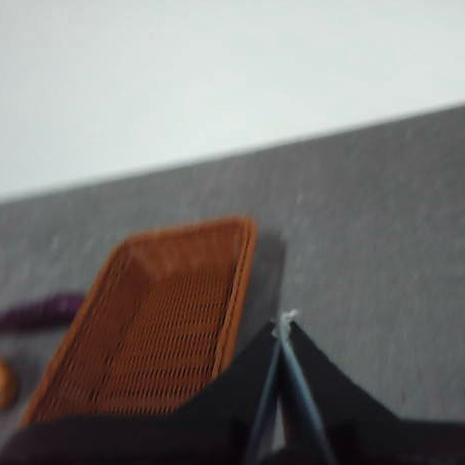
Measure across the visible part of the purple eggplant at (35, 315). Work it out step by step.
Physical span ≈ 3.7 cm
Edge pixels: (32, 301), (39, 329)
Apparent span = √((39 − 32)² + (329 − 301)²) = 29 px
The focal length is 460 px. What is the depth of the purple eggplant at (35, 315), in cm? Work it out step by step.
Distance = focal length × physical span / apparent span = 460 × 3.7 / 29 = 58.7 cm
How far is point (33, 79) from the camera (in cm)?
78.1
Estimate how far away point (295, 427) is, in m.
0.100
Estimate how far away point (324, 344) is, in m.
0.459
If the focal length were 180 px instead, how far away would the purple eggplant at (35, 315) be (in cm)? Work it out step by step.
Distance = focal length × physical span / apparent span = 180 × 3.7 / 29 = 23.0 cm
